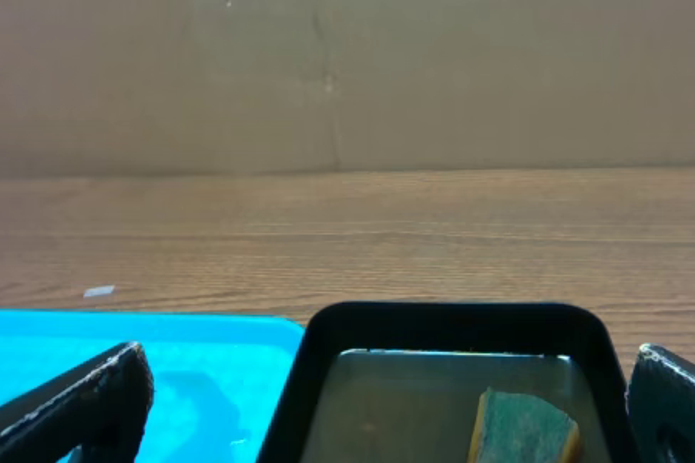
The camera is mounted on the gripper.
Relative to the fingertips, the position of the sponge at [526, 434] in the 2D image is lower.
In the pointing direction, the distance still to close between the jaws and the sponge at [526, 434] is 10.4 cm.
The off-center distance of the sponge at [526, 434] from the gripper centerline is 6.9 cm right.
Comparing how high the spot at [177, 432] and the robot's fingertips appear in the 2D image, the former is lower.
